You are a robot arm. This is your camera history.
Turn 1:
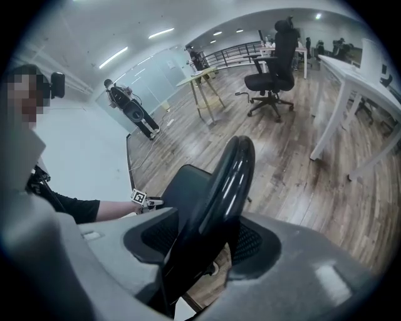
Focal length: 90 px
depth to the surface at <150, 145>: 1.98 m
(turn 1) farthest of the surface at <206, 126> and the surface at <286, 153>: the surface at <206, 126>
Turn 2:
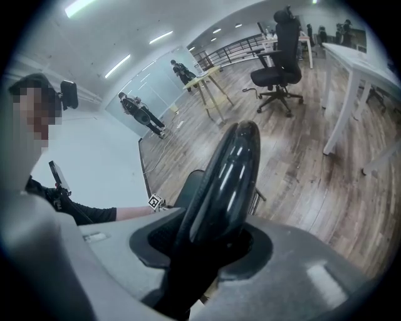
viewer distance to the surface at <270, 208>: 0.59 m
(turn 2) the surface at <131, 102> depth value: 1.44 m
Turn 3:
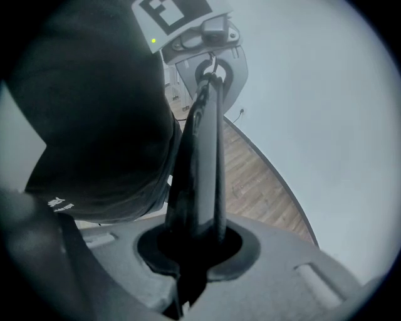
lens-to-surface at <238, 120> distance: 1.13 m
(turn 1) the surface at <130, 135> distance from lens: 3.55 m
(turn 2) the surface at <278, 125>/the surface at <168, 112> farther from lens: the surface at <168, 112>
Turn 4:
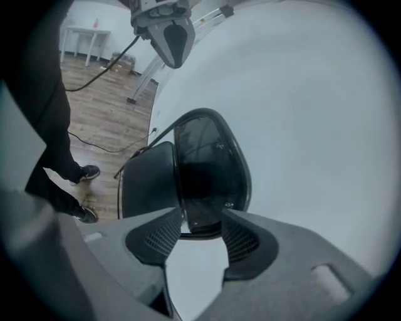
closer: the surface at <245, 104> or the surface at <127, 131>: the surface at <245, 104>
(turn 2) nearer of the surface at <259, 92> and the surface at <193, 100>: the surface at <259, 92>
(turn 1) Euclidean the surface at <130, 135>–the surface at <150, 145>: 2.67 m
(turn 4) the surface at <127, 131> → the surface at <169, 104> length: 0.71 m
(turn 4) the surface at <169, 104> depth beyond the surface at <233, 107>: 0.51 m
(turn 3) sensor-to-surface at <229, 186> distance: 0.98 m
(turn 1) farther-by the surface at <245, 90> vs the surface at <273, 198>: 0.97 m
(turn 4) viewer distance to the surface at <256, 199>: 0.19 m
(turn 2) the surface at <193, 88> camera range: 3.70 m
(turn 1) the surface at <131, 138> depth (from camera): 3.23 m
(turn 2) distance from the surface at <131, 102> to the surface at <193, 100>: 1.84 m
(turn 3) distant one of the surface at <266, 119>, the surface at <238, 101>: the surface at <238, 101>
